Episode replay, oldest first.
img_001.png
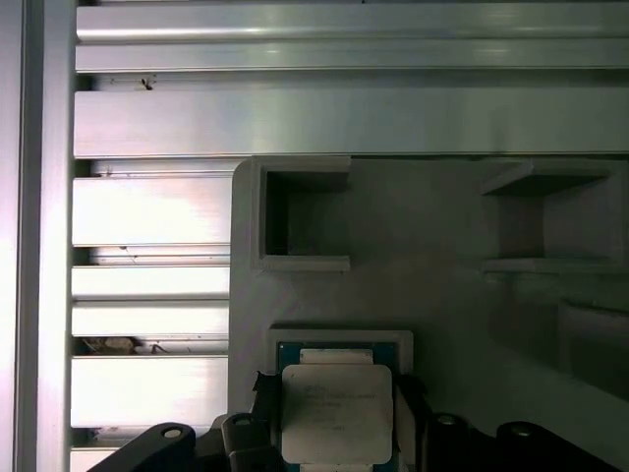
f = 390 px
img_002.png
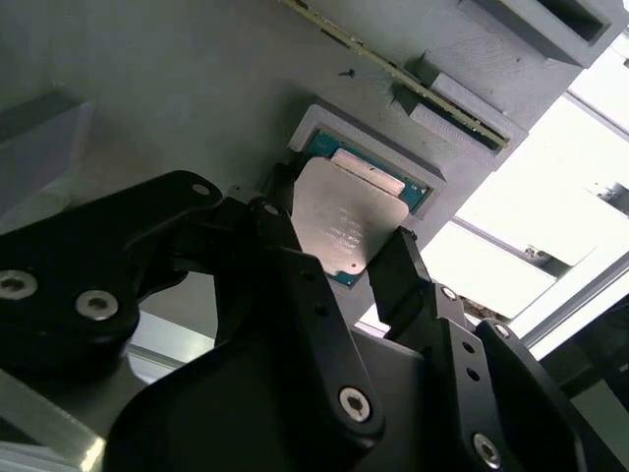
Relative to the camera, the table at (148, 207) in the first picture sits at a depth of 0.17 m.
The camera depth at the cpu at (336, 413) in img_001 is 0.15 m.
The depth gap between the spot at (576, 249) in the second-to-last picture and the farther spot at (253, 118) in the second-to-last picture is 0.03 m.
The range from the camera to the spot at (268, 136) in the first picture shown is 0.17 m.
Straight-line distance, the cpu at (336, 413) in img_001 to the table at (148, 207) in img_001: 0.12 m.
